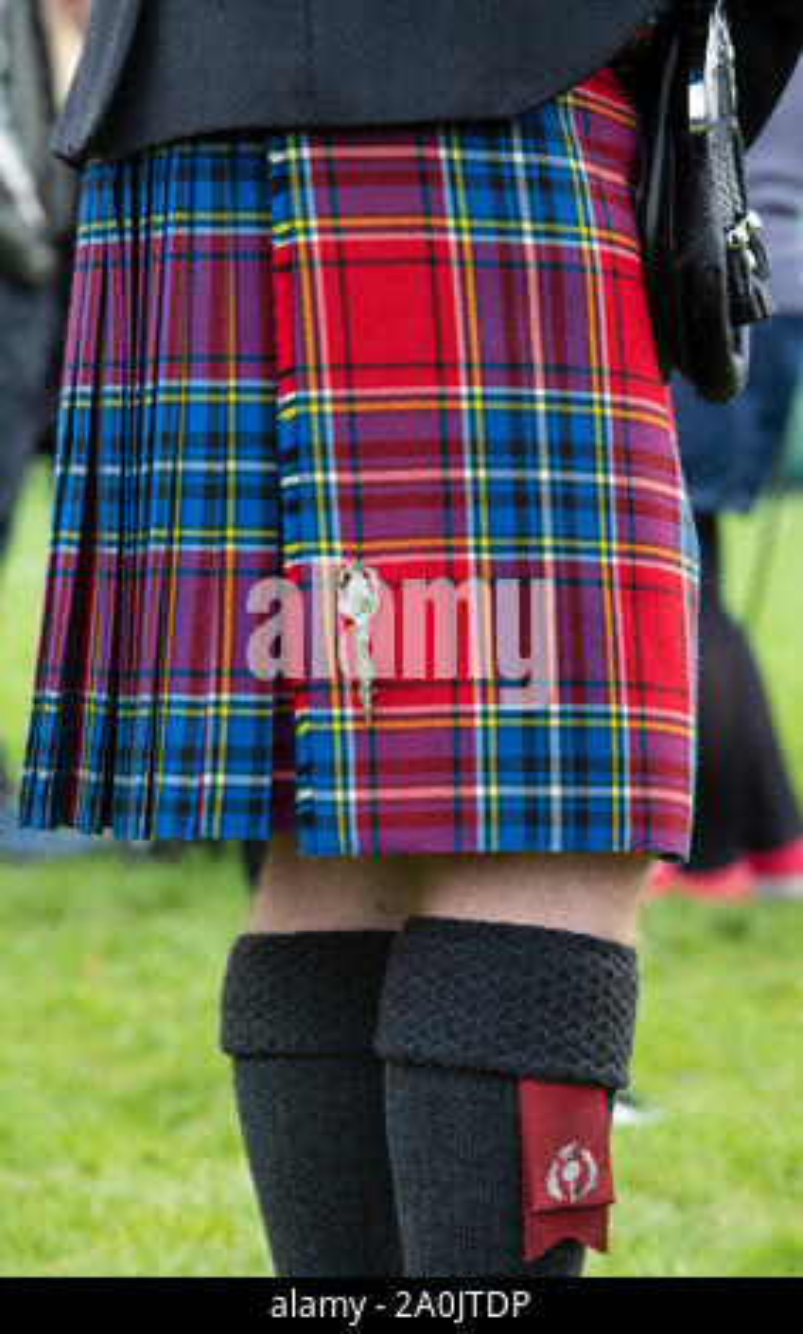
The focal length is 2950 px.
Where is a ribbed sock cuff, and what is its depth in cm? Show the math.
Location: (512, 1000)
Edge pixels: (384, 986), (634, 1017)
Span in the image = sqrt((634 - 384)^2 + (1017 - 986)^2) = 252 px
Actual span ≈ 13.4 cm
Depth = focal length * actual span / span in the image = 2950 * 13.4 / 252 = 156.9 cm
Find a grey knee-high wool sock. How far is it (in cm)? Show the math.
Location: (478, 1071)
Edge pixels: (444, 1275), (523, 926)
Span in the image = sqrt((523 - 444)^2 + (1275 - 926)^2) = 358 px
Actual span ≈ 19.1 cm
Depth = focal length * actual span / span in the image = 2950 * 19.1 / 358 = 157.4 cm
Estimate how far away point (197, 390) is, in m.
1.61
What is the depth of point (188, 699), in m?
1.60
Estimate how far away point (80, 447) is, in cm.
167.8
